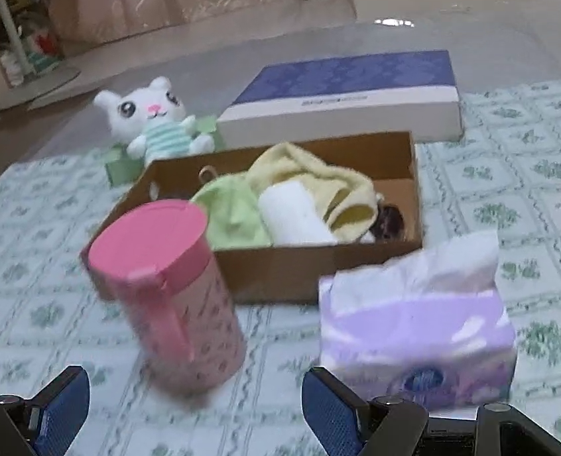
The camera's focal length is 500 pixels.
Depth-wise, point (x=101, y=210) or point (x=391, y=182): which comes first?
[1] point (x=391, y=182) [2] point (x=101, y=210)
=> 1
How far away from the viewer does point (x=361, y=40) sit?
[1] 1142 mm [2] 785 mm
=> 1
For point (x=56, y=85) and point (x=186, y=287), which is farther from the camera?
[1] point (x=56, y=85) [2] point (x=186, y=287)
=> 1
